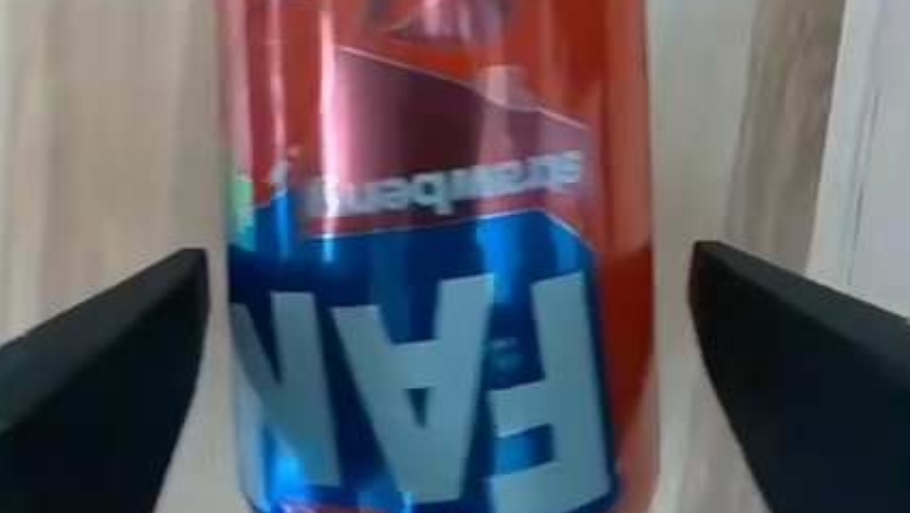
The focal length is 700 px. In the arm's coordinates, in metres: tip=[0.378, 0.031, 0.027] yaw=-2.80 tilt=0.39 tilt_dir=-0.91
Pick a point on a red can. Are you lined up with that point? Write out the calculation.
Red can: at (426, 157)
Going straight down, the gripper lands at: (442, 283)
Error right in the image ≈ -0.001 m
Error up in the image ≈ 0.018 m
Image right, in the arm's axes = (cos(yaw), sin(yaw)) = (cos(-2.80), sin(-2.80)) = (-0.942, -0.335)
Image up, in the arm's axes = (-sin(yaw), cos(yaw)) = (0.335, -0.942)
Move = error right * image right + error up * image up = -0.001 * (-0.942, -0.335) + 0.018 * (0.335, -0.942) = (0.007, -0.017) m
Goal = tip + move = (0.378, 0.031) + (0.007, -0.017) = (0.385, 0.014) m
Distance to move = sqrt(0.007^2 + (-0.017)^2) = 0.018 m
Lined up (within 0.02 m)? 0.018 < 0.02, so yes
